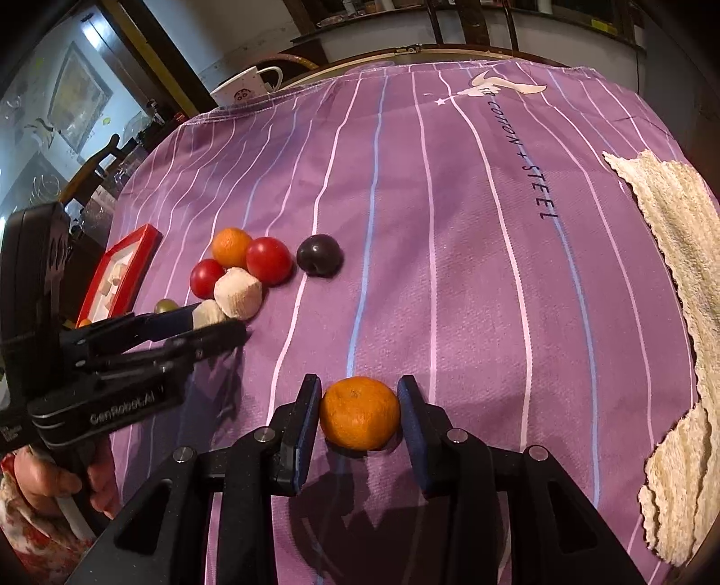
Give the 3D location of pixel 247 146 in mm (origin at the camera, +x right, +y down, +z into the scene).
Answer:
(-162, -244, 337)

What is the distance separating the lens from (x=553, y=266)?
0.128 m

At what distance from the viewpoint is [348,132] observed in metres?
0.245

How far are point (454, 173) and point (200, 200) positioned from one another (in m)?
0.304

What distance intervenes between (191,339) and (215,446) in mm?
72

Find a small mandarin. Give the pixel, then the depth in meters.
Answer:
(360,413), 0.103 meters

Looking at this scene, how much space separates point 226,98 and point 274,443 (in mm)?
546

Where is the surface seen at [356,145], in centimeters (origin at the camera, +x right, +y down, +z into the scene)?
(0.0, -15.8, 23.2)

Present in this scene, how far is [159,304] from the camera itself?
0.200 m

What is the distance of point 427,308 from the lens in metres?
0.141

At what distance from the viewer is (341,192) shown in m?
0.206

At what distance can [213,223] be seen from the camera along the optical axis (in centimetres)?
25.5

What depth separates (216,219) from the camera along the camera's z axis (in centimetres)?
25.5

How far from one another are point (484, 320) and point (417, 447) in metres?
0.078

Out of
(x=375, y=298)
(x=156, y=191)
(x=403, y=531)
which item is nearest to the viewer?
(x=403, y=531)

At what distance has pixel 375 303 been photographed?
0.153 meters

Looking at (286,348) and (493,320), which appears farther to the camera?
(286,348)

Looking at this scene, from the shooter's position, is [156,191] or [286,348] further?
[156,191]

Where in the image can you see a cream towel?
(675,270)
